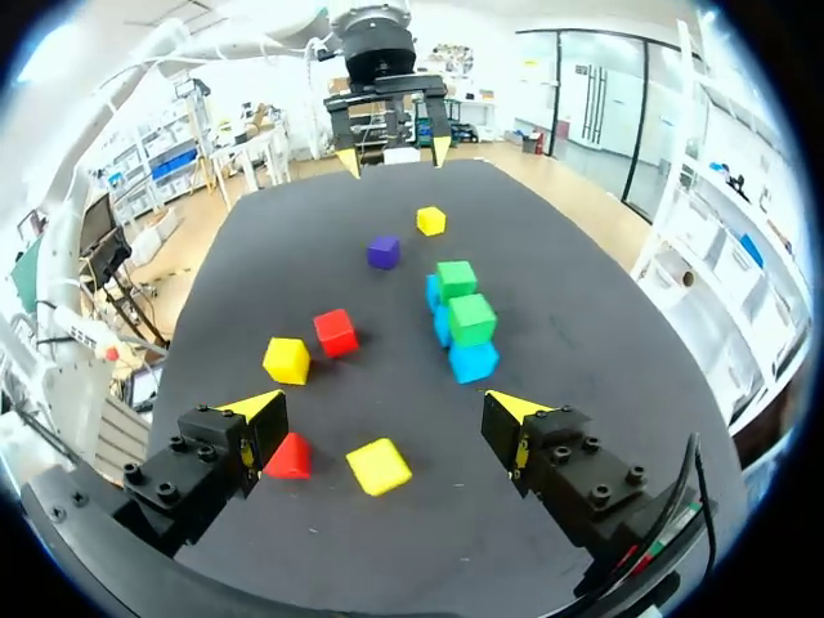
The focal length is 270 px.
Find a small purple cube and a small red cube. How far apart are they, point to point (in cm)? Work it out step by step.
Small purple cube: pixel (384, 250), depth: about 32.3 cm
Small red cube: pixel (332, 327), depth: about 24.2 cm
Gap in the image plane: about 9.5 cm
Depth gap = 32.3 - 24.2 = 8.1 cm
Total distance = sqrt(gap in the image plane^2 + depth gap^2) = sqrt(9.5^2 + 8.1^2) = 12.5 cm
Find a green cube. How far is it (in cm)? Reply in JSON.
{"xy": [473, 321], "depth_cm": 20.0}
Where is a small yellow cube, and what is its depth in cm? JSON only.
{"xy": [430, 218], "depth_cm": 37.7}
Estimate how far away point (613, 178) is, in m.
2.523
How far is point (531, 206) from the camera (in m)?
0.468
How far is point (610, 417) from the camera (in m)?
0.178
